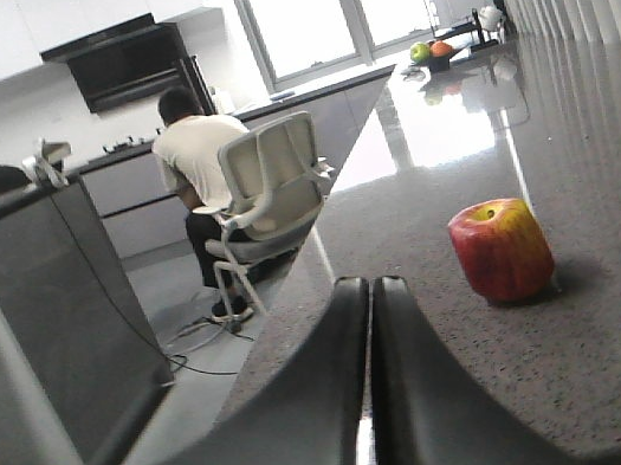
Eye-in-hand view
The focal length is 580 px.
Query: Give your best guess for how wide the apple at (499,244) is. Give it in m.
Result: 0.059 m or so.
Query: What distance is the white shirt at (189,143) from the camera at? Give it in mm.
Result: About 2495 mm from the camera.
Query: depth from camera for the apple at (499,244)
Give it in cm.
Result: Around 39.4 cm.
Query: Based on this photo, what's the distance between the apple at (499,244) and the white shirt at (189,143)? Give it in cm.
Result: 227.3 cm
